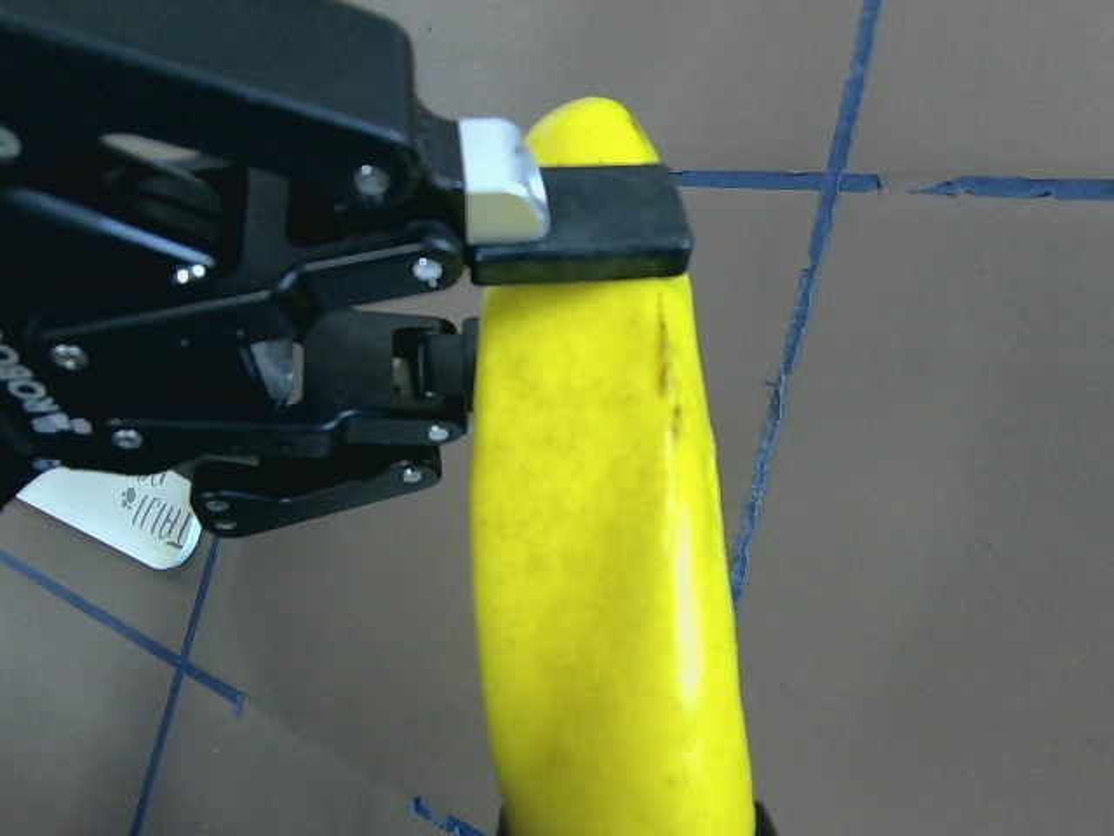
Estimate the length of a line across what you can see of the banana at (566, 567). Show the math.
True span ≈ 4.2 cm
Endpoints: (474, 577), (725, 550)
Span in pixels = √((725 - 474)² + (577 - 550)²) = 252 px
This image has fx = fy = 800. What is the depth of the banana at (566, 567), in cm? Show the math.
Distance = focal length · true span / span in pixels = 800 · 4.2 / 252 = 13.3 cm
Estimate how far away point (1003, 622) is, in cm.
34.7
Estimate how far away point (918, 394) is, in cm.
38.1
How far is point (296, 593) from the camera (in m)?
0.561
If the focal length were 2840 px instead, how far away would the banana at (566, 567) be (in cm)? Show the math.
Distance = focal length · true span / span in pixels = 2840 · 4.2 / 252 = 47.3 cm
